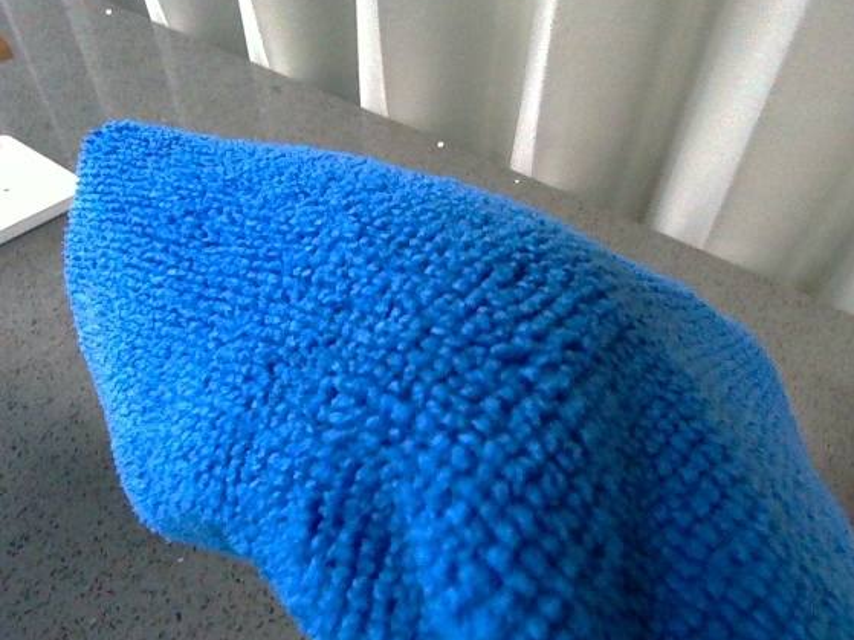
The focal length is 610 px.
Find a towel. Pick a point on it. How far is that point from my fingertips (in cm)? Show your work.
Where the fingertips would meet: at (536, 466), depth ≈ 10.0 cm
Towel: at (459, 445), depth ≈ 6.2 cm
Forward = object depth - fingertip depth = 6.2 - 10.0 = -3.8 cm
Right of the fingertips ≈ -1.1 cm
Down from the fingertips ≈ -1.1 cm
Straight-line distance = √(forward² + right² + down²) = √((-3.8)² + (-1.1)² + (-1.1)²) = 4.1 cm
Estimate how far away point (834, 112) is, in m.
0.396
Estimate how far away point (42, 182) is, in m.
0.456
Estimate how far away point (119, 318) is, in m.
0.089
